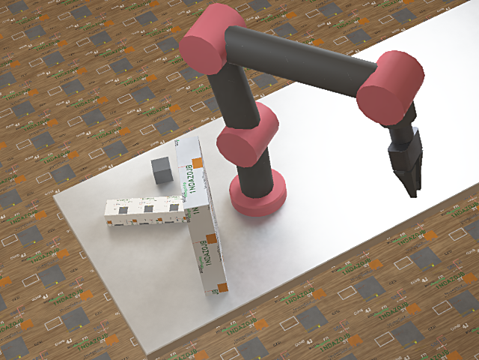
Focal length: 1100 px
Grasp planning: width of the cube @ column 162, row 170?
4cm
What's the distance from my viewpoint to the box @ column 200, row 215?
214cm
Determine the distance from the cube @ column 162, row 170 to the box @ column 200, row 215.
42cm
